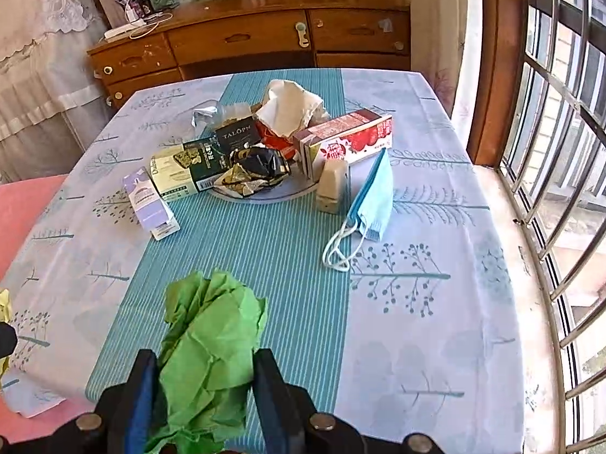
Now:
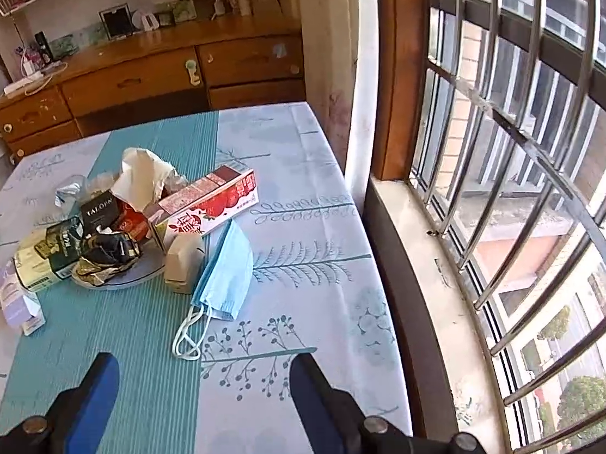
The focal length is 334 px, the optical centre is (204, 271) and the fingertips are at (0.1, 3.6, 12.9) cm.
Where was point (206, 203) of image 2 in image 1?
[353, 136]
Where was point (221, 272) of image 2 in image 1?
[373, 194]
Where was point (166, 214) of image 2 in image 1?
[317, 138]
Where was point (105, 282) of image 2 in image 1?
[252, 193]
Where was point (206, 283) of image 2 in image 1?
[362, 201]
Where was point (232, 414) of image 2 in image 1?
[379, 325]
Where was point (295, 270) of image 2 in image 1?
[428, 208]
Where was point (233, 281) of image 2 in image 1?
[382, 205]
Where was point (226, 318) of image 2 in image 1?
[372, 238]
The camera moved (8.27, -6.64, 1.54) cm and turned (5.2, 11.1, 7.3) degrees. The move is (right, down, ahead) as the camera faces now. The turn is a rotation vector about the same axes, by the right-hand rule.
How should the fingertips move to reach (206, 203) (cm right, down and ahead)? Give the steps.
In image 1: (353, 136)
Lens distortion: too large to triangulate
Estimated depth ≈ 36.4 cm
Right of the camera = (x − centre x) × depth ÷ focal length = (206 − 204) × 36.4 ÷ 334 = 0.2 cm
Down from the camera = (y − centre y) × depth ÷ focal length = (203 − 271) × 36.4 ÷ 334 = -7.4 cm
Offset = (right, down, depth) − fingertips = (0.2, -7.4, 36.4) − (0.1, 3.6, 12.9) = (0.1, -11.0, 23.5) cm
Between the fingers? no
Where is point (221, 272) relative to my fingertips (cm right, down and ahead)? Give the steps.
In image 1: (373, 194)
Lens distortion: too large to triangulate
Estimated depth ≈ 30.6 cm
Right of the camera = (x − centre x) × depth ÷ focal length = (221 − 204) × 30.6 ÷ 334 = 1.6 cm
Down from the camera = (y − centre y) × depth ÷ focal length = (272 − 271) × 30.6 ÷ 334 = 0.1 cm
Offset = (right, down, depth) − fingertips = (1.6, 0.1, 30.6) − (0.1, 3.6, 12.9) = (1.5, -3.5, 17.7) cm
Between the fingers? no
